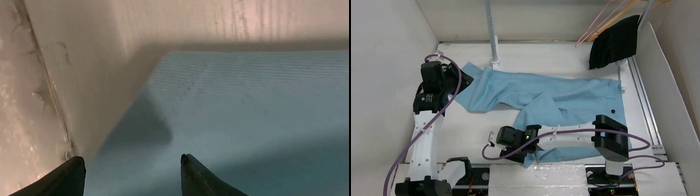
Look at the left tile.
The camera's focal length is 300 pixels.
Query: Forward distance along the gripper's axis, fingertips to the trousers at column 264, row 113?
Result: 32 millimeters
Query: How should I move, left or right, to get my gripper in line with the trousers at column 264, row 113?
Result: right
